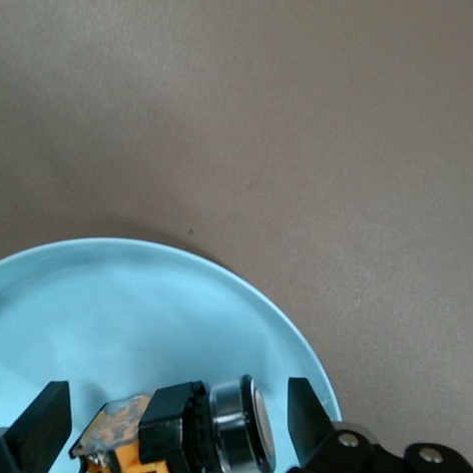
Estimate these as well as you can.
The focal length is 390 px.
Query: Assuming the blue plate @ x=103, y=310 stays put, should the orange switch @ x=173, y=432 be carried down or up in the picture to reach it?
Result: up
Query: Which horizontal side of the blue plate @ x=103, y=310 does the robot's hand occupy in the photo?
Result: right
